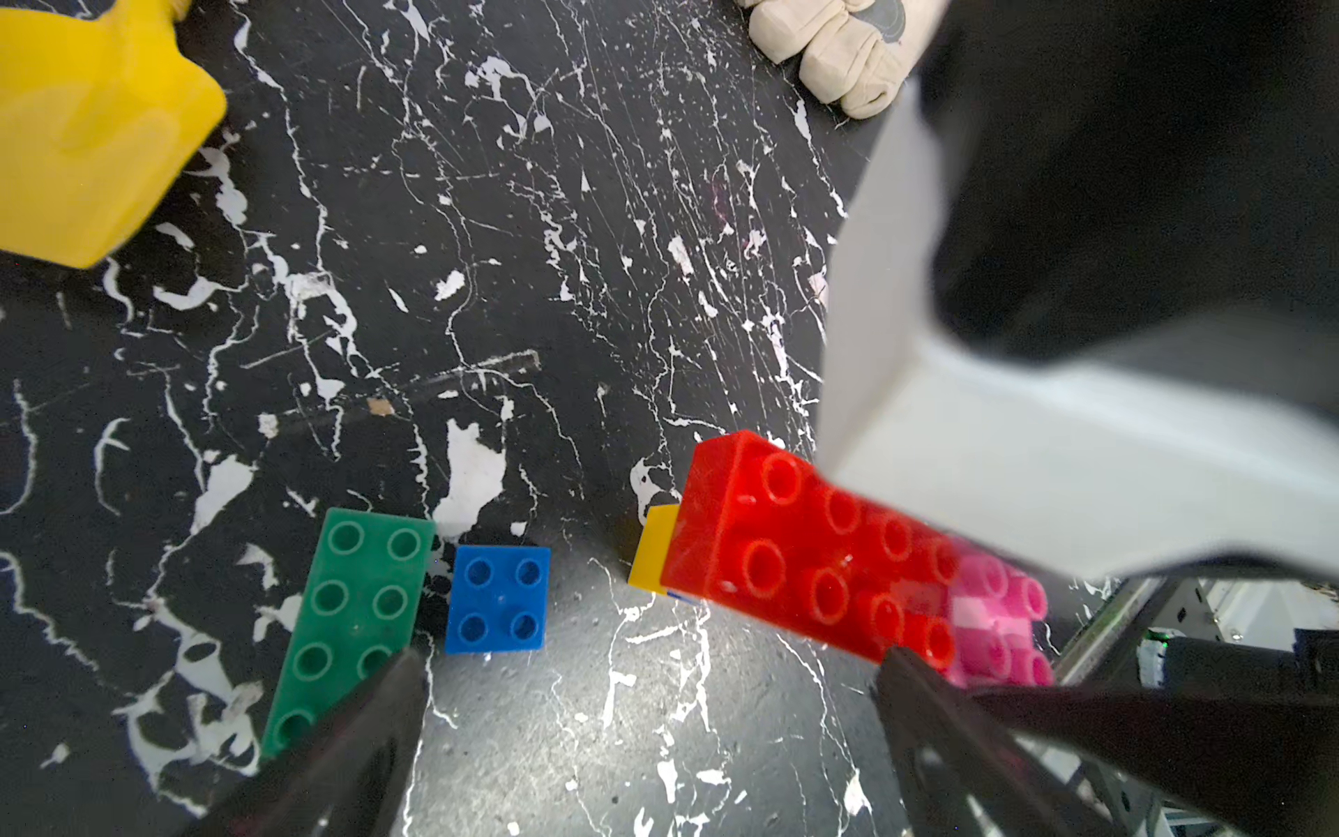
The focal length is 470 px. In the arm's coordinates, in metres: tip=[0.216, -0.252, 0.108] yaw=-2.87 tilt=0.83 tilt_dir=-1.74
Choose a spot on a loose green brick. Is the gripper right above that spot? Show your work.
Loose green brick: at (346, 608)
Going straight down, the gripper lands at: (549, 614)
Gap right in the picture ≈ -0.065 m
Gap up in the picture ≈ 0.007 m
Picture right, in the arm's axes = (cos(yaw), sin(yaw)) = (cos(-2.87), sin(-2.87)) = (-0.963, -0.268)
Picture up, in the arm's axes = (-sin(yaw), cos(yaw)) = (0.268, -0.963)
Move = gap right × picture right + gap up × picture up = -0.065 × (-0.963, -0.268) + 0.007 × (0.268, -0.963) = (0.064, 0.011) m
New position = tip + move = (0.216, -0.252) + (0.064, 0.011) = (0.280, -0.241) m
Distance to move = √(0.064² + 0.011²) = 0.065 m
Lined up (within 0.02 m)? 0.065 ≥ 0.02, so no
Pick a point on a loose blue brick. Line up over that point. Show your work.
Loose blue brick: at (500, 601)
Going straight down, the gripper lands at: (549, 614)
Gap right in the picture ≈ -0.021 m
Gap up in the picture ≈ 0.007 m
Picture right, in the arm's axes = (cos(yaw), sin(yaw)) = (cos(-2.87), sin(-2.87)) = (-0.963, -0.268)
Picture up, in the arm's axes = (-sin(yaw), cos(yaw)) = (0.268, -0.963)
Move = gap right × picture right + gap up × picture up = -0.021 × (-0.963, -0.268) + 0.007 × (0.268, -0.963) = (0.022, -0.001) m
New position = tip + move = (0.216, -0.252) + (0.022, -0.001) = (0.238, -0.253) m
Distance to move = √(0.022² + (-0.001)²) = 0.022 m
Lined up to begin with (within 0.02 m)? 0.022 ≥ 0.02, so no
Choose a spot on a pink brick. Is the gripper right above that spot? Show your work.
Pink brick: at (1002, 622)
Going straight down, the gripper lands at: (549, 614)
Gap right in the picture ≈ 0.077 m
Gap up in the picture ≈ 0.007 m
Picture right, in the arm's axes = (cos(yaw), sin(yaw)) = (cos(-2.87), sin(-2.87)) = (-0.963, -0.268)
Picture up, in the arm's axes = (-sin(yaw), cos(yaw)) = (0.268, -0.963)
Move = gap right × picture right + gap up × picture up = 0.077 × (-0.963, -0.268) + 0.007 × (0.268, -0.963) = (-0.072, -0.027) m
New position = tip + move = (0.216, -0.252) + (-0.072, -0.027) = (0.144, -0.279) m
Distance to move = √((-0.072)² + (-0.027)²) = 0.077 m
Lined up (within 0.02 m)? 0.077 ≥ 0.02, so no
